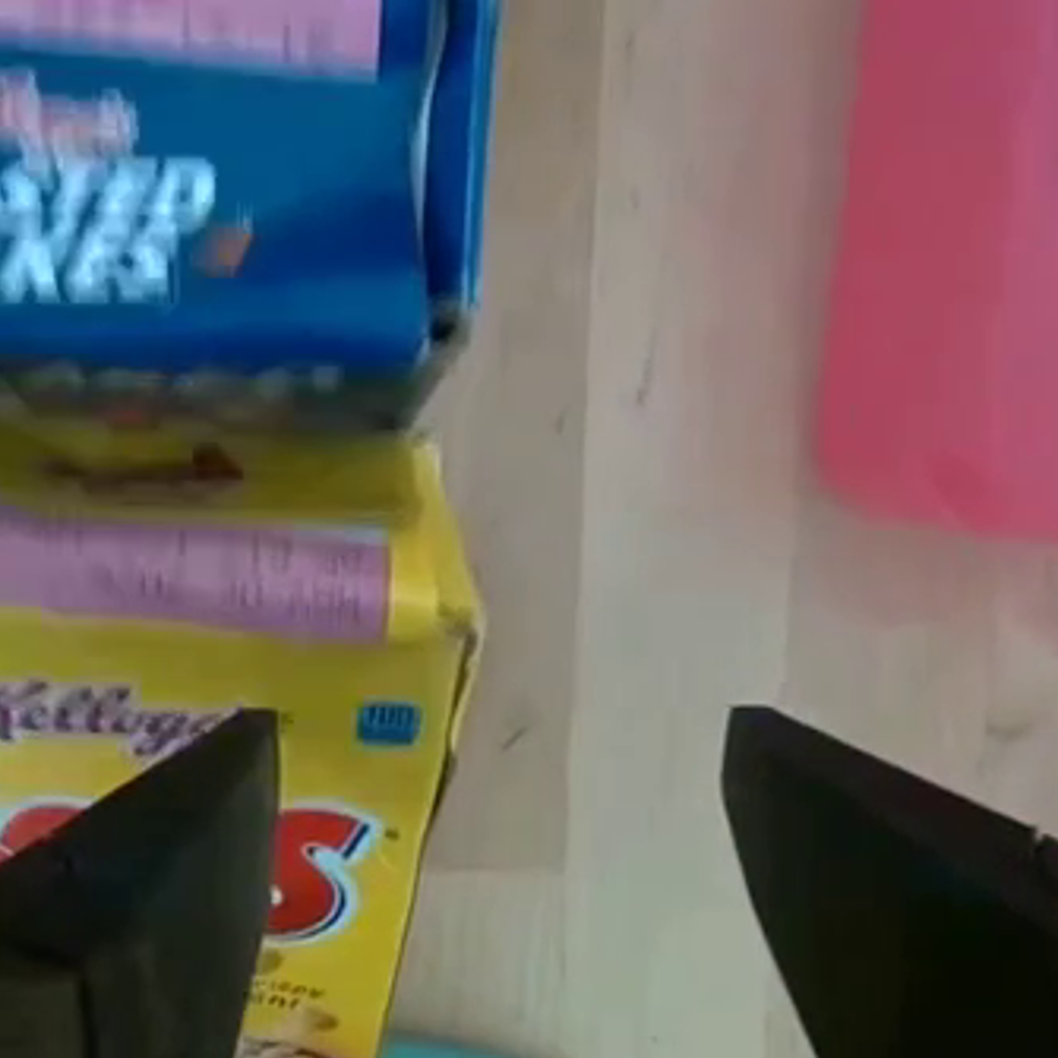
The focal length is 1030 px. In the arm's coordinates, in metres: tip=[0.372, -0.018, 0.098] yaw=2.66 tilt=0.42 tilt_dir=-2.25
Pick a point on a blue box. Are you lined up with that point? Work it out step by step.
Blue box: at (30, 206)
Going straight down, the gripper lands at: (491, 742)
Offset right in the picture ≈ -0.042 m
Offset up in the picture ≈ 0.047 m
Picture right, in the arm's axes = (cos(yaw), sin(yaw)) = (cos(2.66), sin(2.66)) = (-0.886, 0.463)
Picture up, in the arm's axes = (-sin(yaw), cos(yaw)) = (-0.463, -0.886)
Move = offset right · picture right + offset up · picture up = -0.042 · (-0.886, 0.463) + 0.047 · (-0.463, -0.886) = (0.015, -0.061) m
Goal = tip + move = (0.372, -0.018) + (0.015, -0.061) = (0.387, -0.079) m
Length of the move = √(0.015² + (-0.061)²) = 0.063 m
Lined up (within 0.02 m)? 0.063 ≥ 0.02, so no
